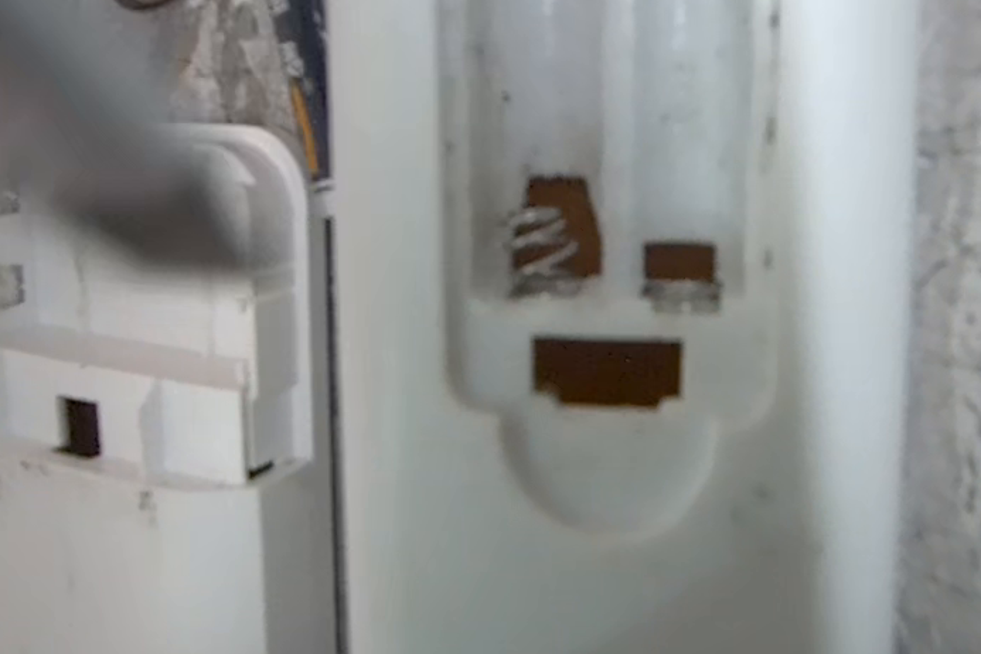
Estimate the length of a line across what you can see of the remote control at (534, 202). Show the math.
Real size ≈ 4.6 cm
Opposite edges: (326, 202), (908, 202)
Size in the image = 908 − 326 = 582 px
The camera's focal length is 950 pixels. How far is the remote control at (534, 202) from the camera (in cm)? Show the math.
Depth = focal length × real size / size in the image = 950 × 4.6 / 582 = 7.5 cm
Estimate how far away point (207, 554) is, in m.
0.10
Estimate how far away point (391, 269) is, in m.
0.08
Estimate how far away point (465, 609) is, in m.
0.08
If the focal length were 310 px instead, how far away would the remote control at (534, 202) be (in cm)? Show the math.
Depth = focal length × real size / size in the image = 310 × 4.6 / 582 = 2.5 cm
